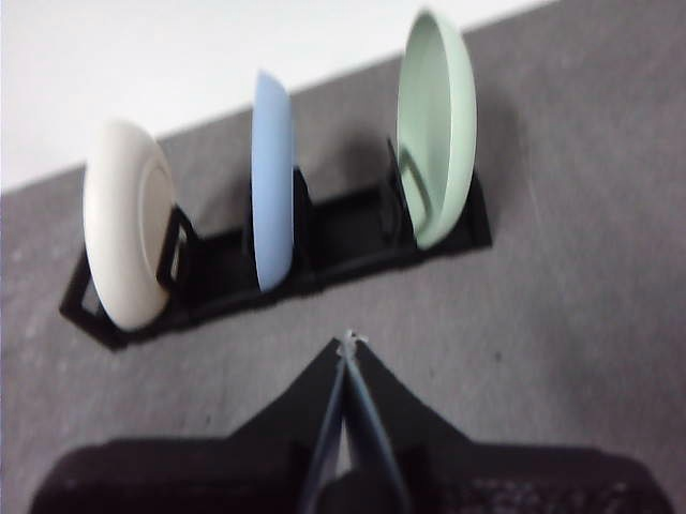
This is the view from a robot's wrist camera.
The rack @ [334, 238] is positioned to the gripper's left.
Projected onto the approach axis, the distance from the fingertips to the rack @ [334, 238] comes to 368 mm.
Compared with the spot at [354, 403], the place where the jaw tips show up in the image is higher.
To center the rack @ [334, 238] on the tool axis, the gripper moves 17 mm left and 95 mm down.
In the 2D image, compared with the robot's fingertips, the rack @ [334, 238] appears higher.
